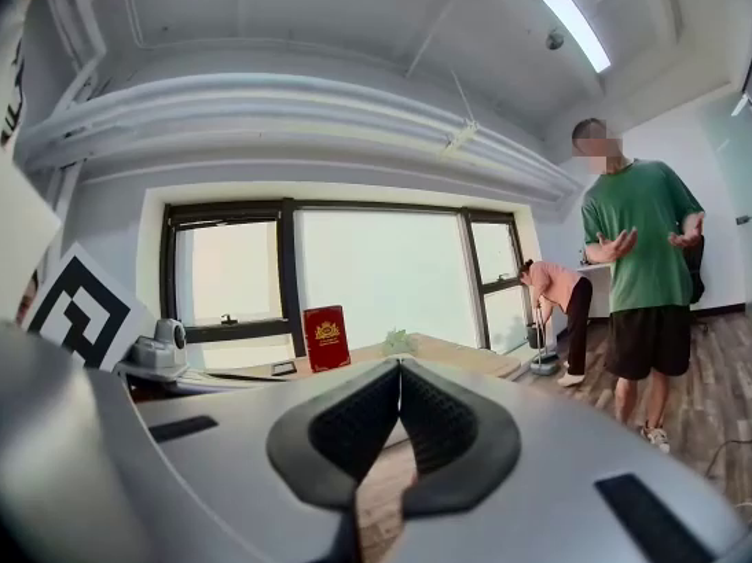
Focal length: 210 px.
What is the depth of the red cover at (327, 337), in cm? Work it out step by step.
Actual span ~ 17.3 cm
Endpoints: (306, 341), (346, 335)
Span in the image = sqrt((346 - 306)**2 + (341 - 335)**2) = 40 px
Depth = focal length * actual span / span in the image = 210 * 17.3 / 40 = 90.8 cm
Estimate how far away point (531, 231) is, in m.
2.334
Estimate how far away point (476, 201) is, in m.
2.013
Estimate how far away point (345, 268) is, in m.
1.572
